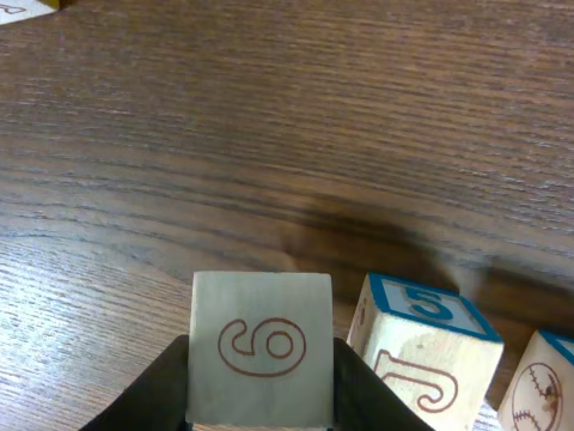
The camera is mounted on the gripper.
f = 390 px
<question>Is it the case that the surface at (x=377, y=323) lies farther from the camera than the surface at (x=566, y=279)? True or false?</question>
<answer>false</answer>
<question>Estimate the real-world distance between the surface at (x=377, y=323) and the surface at (x=209, y=17). Use mm. Roughly is fine.</question>
<answer>98 mm or so.</answer>
<question>What's the distance to the surface at (x=469, y=364) from the camera position, in mm? Roughly is fine.</question>
<answer>It's about 93 mm away.</answer>
<question>Find the real distance, not the image one, between the surface at (x=469, y=364) and the surface at (x=236, y=66). Use mm. Roughly is fine.</question>
<answer>Roughly 101 mm.</answer>
